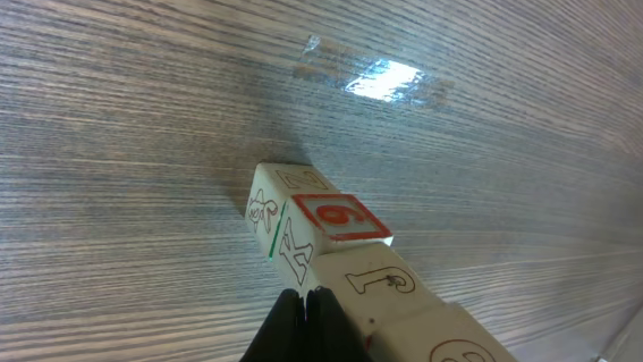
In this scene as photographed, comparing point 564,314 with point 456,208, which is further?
point 564,314

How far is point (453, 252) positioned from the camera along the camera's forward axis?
0.274 metres

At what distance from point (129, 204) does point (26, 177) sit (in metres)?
0.034

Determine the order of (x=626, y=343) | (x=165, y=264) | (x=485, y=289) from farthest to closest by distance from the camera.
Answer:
1. (x=626, y=343)
2. (x=485, y=289)
3. (x=165, y=264)

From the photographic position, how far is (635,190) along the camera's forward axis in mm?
393

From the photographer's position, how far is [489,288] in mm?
337

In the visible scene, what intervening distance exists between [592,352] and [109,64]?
0.884 metres

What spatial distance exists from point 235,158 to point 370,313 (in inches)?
3.38

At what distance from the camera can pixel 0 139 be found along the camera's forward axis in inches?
4.31

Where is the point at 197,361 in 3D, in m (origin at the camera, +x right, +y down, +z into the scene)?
(-0.068, 0.100, 0.201)

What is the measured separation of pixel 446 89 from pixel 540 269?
0.275 meters

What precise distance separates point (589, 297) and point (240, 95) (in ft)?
1.890

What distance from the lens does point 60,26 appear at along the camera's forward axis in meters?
0.104

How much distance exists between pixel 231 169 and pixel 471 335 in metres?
0.106

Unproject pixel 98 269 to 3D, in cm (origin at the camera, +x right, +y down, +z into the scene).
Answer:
(-9.1, 3.6, 14.6)

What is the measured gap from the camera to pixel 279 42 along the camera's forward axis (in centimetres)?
13.7

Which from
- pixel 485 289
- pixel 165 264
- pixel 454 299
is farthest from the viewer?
pixel 485 289

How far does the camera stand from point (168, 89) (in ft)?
0.414

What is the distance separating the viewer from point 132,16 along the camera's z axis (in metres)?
0.111

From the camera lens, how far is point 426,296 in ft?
0.340

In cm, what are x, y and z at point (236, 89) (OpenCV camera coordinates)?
(-3.2, -3.5, 13.8)

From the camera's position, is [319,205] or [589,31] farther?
[589,31]

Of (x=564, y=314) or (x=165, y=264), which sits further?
(x=564, y=314)
